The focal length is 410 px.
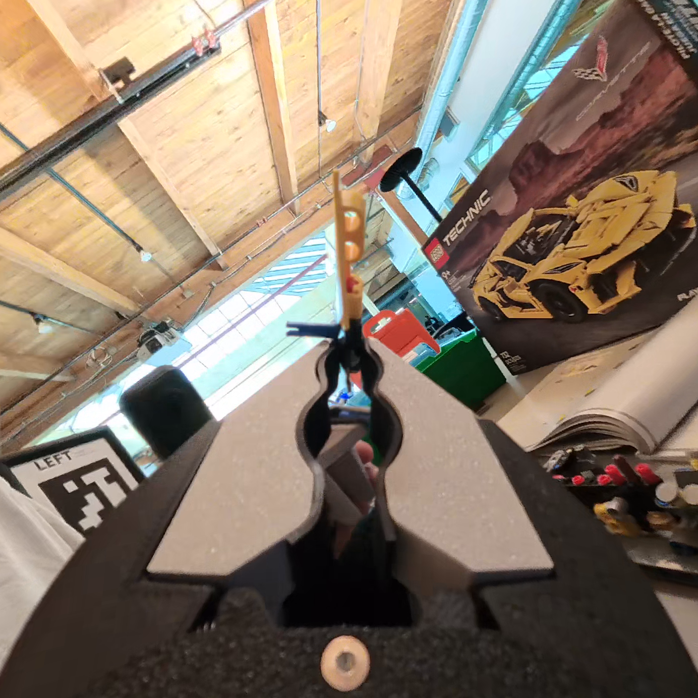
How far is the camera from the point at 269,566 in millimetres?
64

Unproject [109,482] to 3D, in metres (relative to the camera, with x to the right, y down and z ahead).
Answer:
(-0.486, 0.278, 0.807)

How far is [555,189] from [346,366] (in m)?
0.42

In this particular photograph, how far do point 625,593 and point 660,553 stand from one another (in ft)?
0.53

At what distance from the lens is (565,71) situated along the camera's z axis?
389 millimetres

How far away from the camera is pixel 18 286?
3.77m

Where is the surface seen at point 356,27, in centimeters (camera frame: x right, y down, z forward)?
(7.2, -297.4, 411.7)

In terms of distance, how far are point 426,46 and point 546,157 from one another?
5610 millimetres

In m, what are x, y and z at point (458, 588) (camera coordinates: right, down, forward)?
(0.017, 0.038, 0.060)

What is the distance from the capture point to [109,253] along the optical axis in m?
4.23

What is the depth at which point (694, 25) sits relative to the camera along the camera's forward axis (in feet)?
1.11

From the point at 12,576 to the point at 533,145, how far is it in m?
0.60

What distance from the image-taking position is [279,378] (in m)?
0.11

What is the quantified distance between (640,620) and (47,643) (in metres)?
0.08

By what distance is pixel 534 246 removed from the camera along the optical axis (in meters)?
0.50

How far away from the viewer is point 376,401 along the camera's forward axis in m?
0.10

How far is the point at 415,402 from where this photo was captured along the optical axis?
100 millimetres
